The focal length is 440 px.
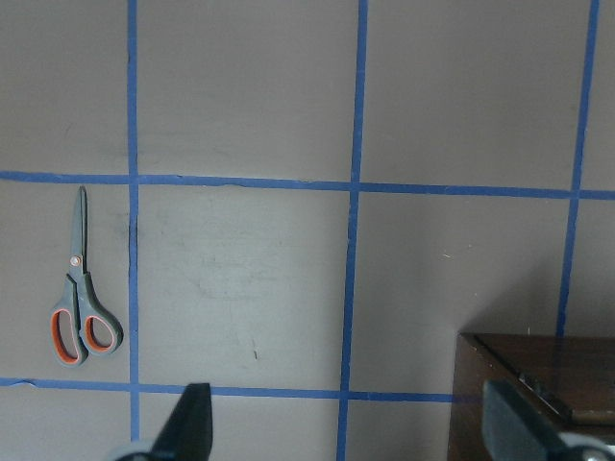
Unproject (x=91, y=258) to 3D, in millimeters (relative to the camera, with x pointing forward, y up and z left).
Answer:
(496, -33, 246)

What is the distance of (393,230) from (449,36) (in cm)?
21.3

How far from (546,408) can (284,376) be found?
276 mm

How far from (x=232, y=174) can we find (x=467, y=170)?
0.256m

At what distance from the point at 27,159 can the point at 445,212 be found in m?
0.461

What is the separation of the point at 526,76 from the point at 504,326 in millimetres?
274

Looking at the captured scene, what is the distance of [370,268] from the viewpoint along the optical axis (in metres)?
0.495

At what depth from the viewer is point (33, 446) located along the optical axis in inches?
20.54

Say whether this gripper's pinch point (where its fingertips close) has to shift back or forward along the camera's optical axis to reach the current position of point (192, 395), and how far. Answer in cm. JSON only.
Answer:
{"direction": "back", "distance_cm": 2.6}

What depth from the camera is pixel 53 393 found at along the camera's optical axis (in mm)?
514

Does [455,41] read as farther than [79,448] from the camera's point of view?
No

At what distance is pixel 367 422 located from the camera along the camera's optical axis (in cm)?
51.4

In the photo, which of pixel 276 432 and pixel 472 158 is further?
pixel 276 432

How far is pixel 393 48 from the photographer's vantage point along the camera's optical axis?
18.47 inches

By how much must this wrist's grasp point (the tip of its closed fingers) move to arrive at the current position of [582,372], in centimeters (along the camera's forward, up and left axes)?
(22.9, -6.7, -22.7)

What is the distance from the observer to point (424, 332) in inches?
19.78

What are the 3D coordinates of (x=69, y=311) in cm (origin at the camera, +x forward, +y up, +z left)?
(50.0, -9.3, 27.3)

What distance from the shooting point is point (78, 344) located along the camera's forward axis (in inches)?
19.84

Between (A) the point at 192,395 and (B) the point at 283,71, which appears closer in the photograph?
(A) the point at 192,395

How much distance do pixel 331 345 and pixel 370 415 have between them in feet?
0.314

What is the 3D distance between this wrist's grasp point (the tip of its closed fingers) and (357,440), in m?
0.405

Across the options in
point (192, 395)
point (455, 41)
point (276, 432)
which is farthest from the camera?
point (276, 432)

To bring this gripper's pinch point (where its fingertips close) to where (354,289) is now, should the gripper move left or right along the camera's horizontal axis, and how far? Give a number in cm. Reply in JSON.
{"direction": "right", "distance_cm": 3.6}

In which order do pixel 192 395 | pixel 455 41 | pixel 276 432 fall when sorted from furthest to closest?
1. pixel 276 432
2. pixel 455 41
3. pixel 192 395

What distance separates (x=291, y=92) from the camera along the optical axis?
1.557ft

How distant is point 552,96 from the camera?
473mm

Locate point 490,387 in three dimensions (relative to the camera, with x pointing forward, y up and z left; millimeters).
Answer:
(140, -50, -57)
